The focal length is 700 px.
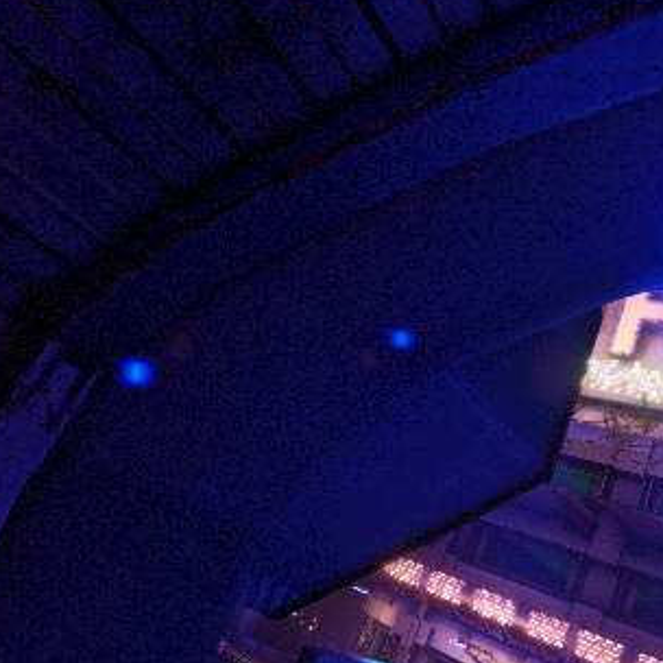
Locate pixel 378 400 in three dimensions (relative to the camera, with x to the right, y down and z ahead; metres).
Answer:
(0.36, 0.56, 5.67)

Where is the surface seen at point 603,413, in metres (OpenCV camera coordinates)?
(9.13, 2.83, 24.31)

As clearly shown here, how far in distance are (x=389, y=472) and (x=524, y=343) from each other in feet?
7.62

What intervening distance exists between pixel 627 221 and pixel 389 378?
202 centimetres

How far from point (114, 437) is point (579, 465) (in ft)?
75.1

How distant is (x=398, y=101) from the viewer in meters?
3.00

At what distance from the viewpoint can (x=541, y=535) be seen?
23673mm

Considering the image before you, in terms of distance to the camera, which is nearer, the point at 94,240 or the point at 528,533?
the point at 94,240

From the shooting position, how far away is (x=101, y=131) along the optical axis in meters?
3.17

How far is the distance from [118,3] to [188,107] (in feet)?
1.75

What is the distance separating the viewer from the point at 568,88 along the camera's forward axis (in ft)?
9.35

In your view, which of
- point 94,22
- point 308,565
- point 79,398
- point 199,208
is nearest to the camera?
point 94,22

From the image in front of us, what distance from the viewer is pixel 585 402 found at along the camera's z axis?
24635 millimetres

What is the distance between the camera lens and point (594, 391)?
24.0 m

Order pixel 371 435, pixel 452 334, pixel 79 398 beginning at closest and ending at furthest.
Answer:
1. pixel 79 398
2. pixel 452 334
3. pixel 371 435

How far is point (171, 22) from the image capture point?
9.22 feet

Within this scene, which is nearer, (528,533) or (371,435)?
(371,435)

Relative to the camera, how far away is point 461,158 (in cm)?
317

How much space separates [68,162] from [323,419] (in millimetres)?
2958

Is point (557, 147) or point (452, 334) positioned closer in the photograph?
point (557, 147)

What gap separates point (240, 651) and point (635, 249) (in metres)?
50.7

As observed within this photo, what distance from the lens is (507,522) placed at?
24.5 meters

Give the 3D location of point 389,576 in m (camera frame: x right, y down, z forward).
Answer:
(2.03, 9.01, 25.44)
